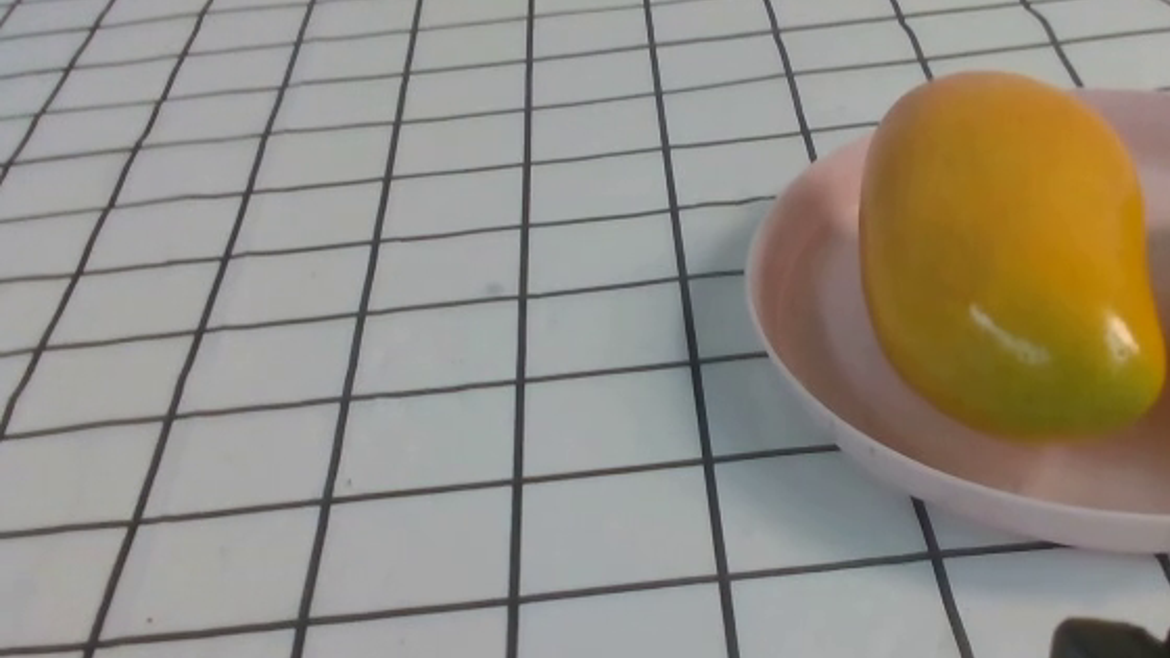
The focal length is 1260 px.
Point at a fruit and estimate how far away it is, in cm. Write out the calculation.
Location: (1010, 299)
Opposite edges: (861, 279), (1143, 238)
Size in pixels = sqrt((1143 - 861)**2 + (279 - 238)**2) = 285 px
Actual size ~ 6.4 cm
Distance from the camera = focal length * actual size / size in pixels = 1260 * 6.4 / 285 = 28.3 cm
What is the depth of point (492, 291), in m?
0.383
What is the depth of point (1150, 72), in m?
0.446
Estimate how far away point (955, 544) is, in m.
0.291
